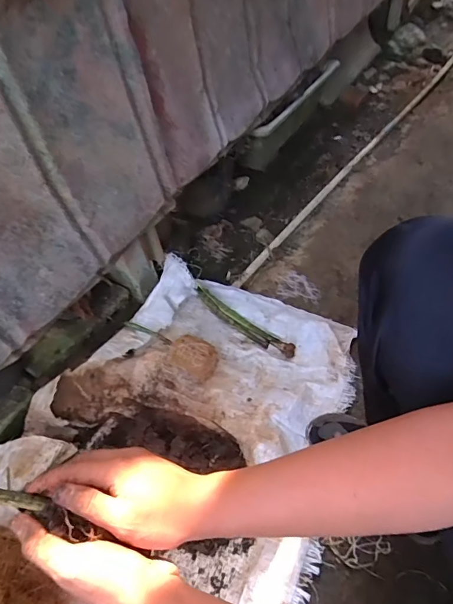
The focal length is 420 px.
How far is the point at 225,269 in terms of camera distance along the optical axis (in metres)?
1.099

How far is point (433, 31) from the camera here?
5.451 ft

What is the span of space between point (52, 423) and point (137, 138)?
54.0 cm

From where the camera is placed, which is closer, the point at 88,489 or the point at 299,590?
the point at 88,489

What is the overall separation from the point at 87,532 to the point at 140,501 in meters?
0.049

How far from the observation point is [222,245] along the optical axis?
113.7 centimetres

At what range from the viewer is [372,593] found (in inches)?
23.67

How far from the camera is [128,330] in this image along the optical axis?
3.175 feet

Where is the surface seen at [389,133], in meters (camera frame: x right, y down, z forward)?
(0.522, -0.537, 1.357)

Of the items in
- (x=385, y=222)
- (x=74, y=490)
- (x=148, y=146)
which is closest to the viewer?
(x=74, y=490)

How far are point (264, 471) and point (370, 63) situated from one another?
1583 mm

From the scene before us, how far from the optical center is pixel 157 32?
725 millimetres

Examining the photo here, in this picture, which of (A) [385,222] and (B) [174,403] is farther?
(A) [385,222]

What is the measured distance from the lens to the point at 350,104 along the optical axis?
56.59 inches

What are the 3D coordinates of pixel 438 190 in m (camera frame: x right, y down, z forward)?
(0.584, -0.305, 1.154)

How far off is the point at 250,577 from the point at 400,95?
151.8cm

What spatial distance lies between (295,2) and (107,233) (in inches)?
30.23

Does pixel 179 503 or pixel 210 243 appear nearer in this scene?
pixel 179 503

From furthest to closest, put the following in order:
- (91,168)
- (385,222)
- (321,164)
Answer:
1. (321,164)
2. (385,222)
3. (91,168)

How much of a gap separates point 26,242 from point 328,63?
43.25 inches

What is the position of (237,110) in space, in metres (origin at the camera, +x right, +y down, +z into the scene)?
(0.026, -0.422, 0.962)

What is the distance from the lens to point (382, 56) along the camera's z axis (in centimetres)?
157.1

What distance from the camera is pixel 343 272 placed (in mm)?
1022
